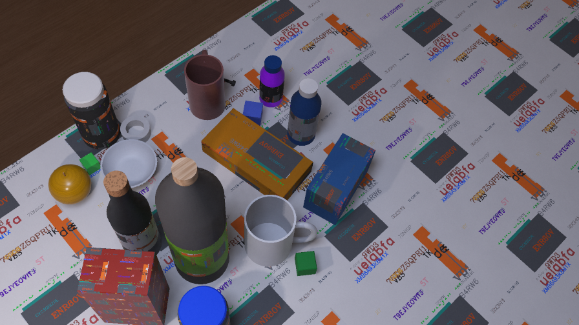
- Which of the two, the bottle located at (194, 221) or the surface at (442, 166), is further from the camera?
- The surface at (442, 166)
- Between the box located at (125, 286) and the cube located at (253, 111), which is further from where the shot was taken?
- The cube
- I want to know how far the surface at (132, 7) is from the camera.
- Approx. 93.7 inches
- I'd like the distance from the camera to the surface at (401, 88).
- Approx. 45.4 inches
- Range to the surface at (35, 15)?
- Approx. 91.8 inches
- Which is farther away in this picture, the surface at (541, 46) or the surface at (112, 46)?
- The surface at (112, 46)
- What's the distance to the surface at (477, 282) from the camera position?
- Approx. 38.5 inches
